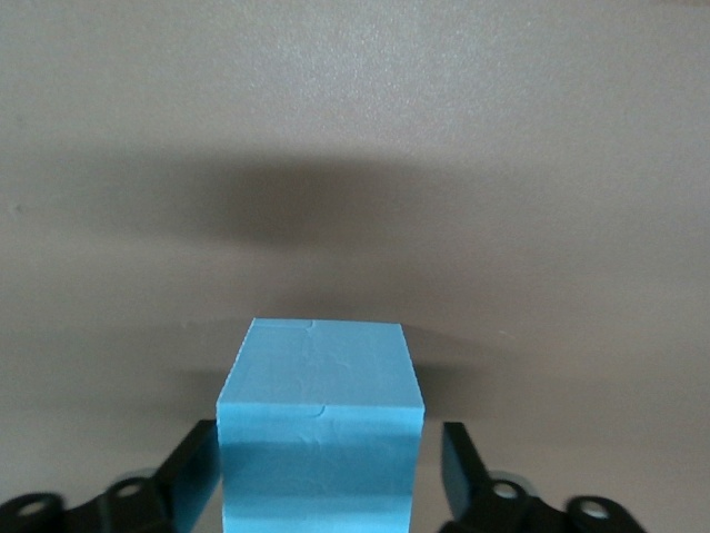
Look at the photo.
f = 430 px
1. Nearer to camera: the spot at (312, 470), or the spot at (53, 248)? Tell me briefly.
That's the spot at (312, 470).
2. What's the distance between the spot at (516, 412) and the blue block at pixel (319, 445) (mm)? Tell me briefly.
Straight line: 112 mm.
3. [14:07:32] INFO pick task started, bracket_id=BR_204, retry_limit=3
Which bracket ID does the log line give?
BR_204
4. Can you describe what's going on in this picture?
A light blue block sits between two black gripper fingers at the bottom of the view. Behind it is a plain greyish surface with soft, dark shadows across it. Nothing else stands out in the scene.
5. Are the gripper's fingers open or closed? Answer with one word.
Open
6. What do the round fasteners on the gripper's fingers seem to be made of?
Shiny metal
